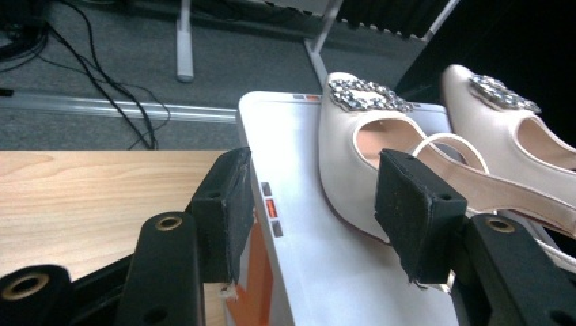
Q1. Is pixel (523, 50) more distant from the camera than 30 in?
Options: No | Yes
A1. Yes

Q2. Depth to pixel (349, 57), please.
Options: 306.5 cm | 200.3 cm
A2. 200.3 cm

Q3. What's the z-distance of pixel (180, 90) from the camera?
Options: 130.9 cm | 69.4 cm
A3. 130.9 cm

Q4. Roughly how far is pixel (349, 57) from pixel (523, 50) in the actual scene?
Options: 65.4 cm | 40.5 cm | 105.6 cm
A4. 105.6 cm

